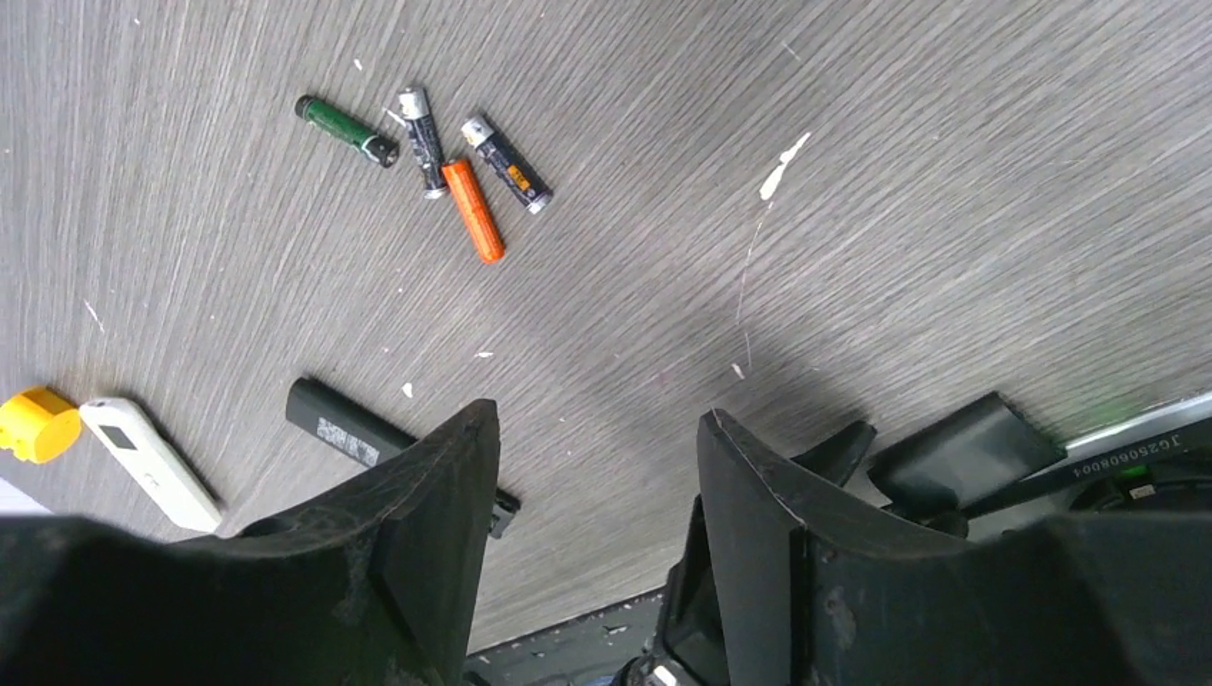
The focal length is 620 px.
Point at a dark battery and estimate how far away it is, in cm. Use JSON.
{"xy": [498, 153], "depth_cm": 23.1}
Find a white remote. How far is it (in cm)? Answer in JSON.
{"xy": [112, 415], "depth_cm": 44.0}
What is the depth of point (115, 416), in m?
0.438
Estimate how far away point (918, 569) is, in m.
0.045
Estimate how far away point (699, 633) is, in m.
0.185
